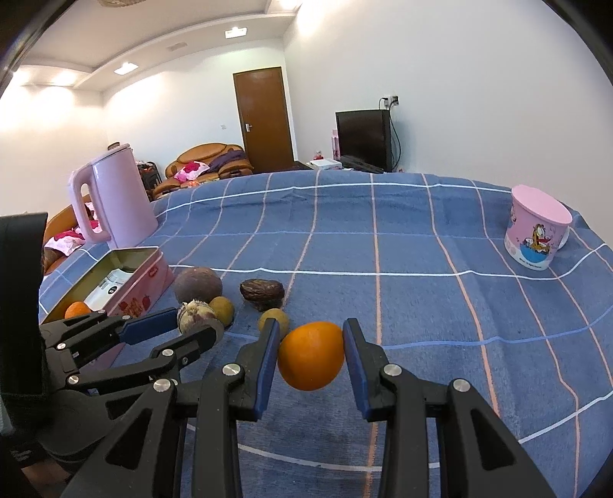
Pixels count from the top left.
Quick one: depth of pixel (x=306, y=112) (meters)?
The camera is 2.93 m from pixel (x=306, y=112).
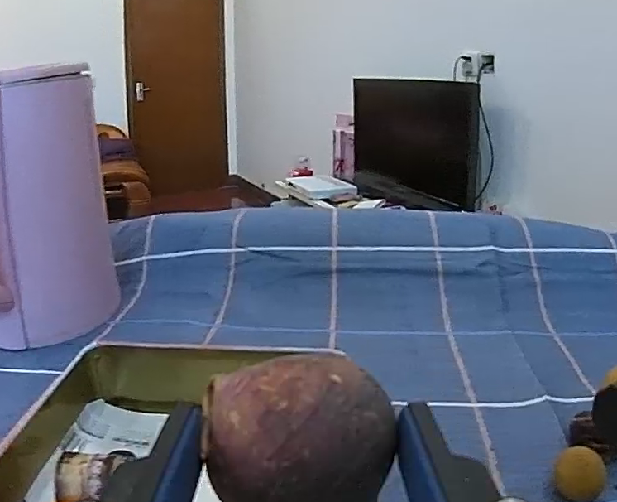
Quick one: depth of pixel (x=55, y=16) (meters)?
The camera is 3.44 m from pixel (x=55, y=16).
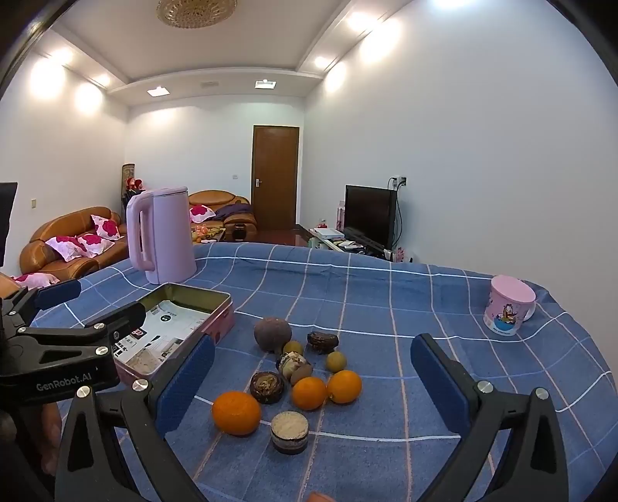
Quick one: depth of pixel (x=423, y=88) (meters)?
The camera is 1.19 m from pixel (x=423, y=88).
